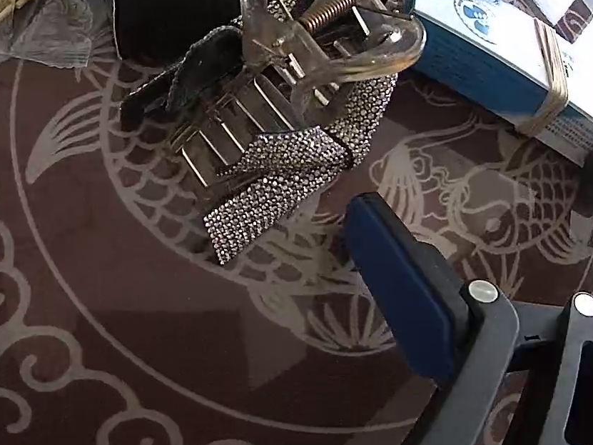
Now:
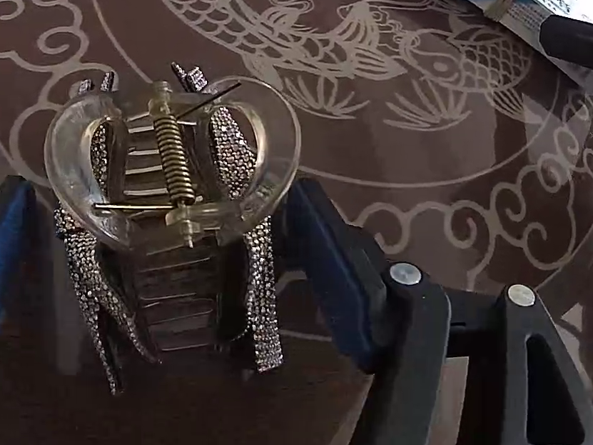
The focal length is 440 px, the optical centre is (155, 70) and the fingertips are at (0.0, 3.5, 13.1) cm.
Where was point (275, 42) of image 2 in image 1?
[291, 254]
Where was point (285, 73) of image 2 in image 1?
[308, 304]
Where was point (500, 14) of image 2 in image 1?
[538, 129]
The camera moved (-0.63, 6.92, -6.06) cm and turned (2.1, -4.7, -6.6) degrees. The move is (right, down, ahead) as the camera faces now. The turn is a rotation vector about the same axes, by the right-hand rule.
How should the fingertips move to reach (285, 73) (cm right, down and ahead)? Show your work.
In image 1: (308, 304)
Lens distortion: too large to triangulate
Depth by eye: about 15.5 cm
Right of the camera = (x - centre x) * depth / focal length = (285 - 155) * 15.5 / 440 = 4.6 cm
Down from the camera = (y - centre y) * depth / focal length = (73 - 70) * 15.5 / 440 = 0.1 cm
From the fingertips = (right, down, depth) - fingertips = (4.6, 0.1, 15.5) - (0.0, 3.5, 13.1) = (4.6, -3.4, 2.4) cm
Would the fingertips close on that exact spot? no
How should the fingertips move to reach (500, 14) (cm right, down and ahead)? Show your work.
In image 1: (538, 129)
Lens distortion: too large to triangulate
Depth by eye: about 16.4 cm
Right of the camera: about 16.8 cm
Down from the camera: about -2.7 cm
From the fingertips = (right, down, depth) - fingertips = (16.8, -2.7, 16.4) - (0.0, 3.5, 13.1) = (16.8, -6.2, 3.3) cm
Would the fingertips close on that exact spot? no
